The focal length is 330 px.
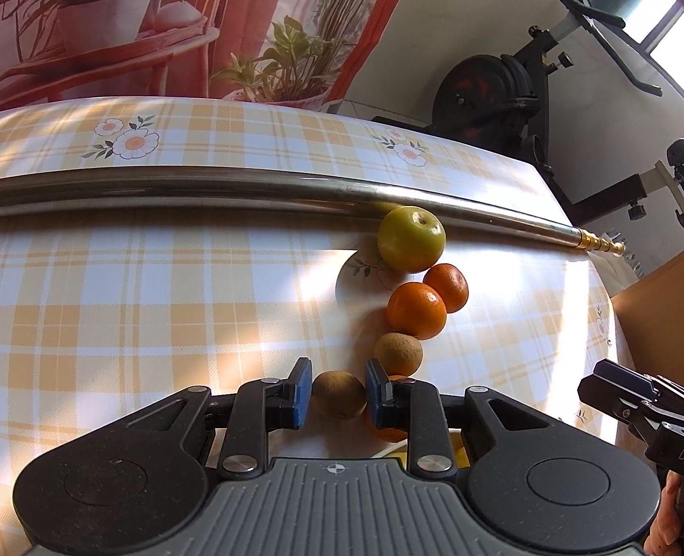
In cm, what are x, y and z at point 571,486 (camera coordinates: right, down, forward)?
(4.5, 4.0, 4.3)

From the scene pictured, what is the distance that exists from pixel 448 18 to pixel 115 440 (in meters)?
1.464

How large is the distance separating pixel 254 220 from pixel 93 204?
0.360ft

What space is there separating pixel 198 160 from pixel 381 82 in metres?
1.251

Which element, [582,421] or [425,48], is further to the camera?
[425,48]

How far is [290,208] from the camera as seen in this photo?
216 millimetres

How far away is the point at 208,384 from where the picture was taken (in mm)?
153

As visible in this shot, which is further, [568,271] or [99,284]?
[568,271]

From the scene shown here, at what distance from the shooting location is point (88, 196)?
0.153 m

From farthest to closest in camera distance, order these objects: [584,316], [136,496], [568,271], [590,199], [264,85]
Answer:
[590,199], [264,85], [568,271], [584,316], [136,496]

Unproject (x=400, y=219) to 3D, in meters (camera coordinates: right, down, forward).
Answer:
(0.038, -0.039, 0.215)

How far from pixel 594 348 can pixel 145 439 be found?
0.434 metres

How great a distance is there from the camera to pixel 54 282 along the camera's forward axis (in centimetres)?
13.9

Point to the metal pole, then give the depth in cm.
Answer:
(237, 195), 19.5 cm

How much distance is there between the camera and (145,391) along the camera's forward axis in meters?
0.138

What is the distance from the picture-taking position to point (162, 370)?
0.481 ft

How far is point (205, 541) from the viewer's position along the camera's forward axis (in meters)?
0.037

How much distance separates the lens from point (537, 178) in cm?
48.0
